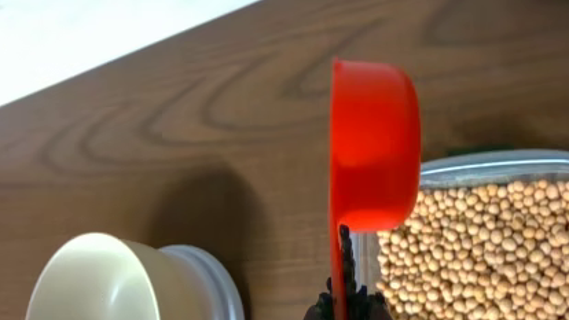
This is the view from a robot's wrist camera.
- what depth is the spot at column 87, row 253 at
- Its depth is about 38.9 centimeters.
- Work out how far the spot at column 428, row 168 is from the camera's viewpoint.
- It's 25.9 centimeters away.
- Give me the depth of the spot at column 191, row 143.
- Depth: 47.9 centimeters.
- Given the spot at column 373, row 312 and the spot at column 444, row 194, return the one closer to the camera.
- The spot at column 373, row 312 is in front.
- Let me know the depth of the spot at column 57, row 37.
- 53.2 centimeters.
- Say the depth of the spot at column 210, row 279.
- 39.3 centimeters, roughly.
